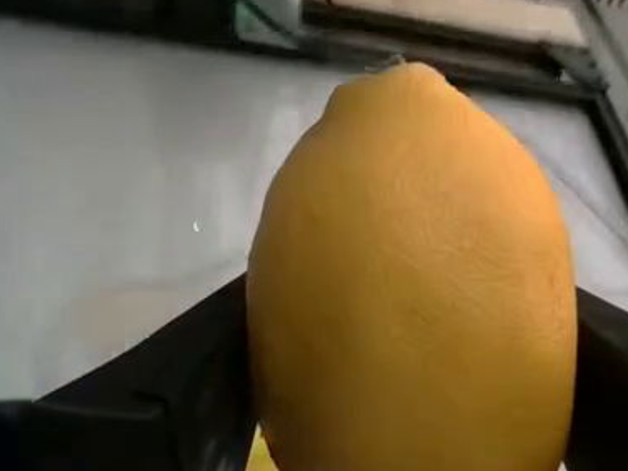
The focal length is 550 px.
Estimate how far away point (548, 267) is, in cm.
7.5
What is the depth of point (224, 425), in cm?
8.2
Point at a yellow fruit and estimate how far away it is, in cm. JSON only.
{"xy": [413, 283], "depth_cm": 7.1}
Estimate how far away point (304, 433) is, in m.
0.078
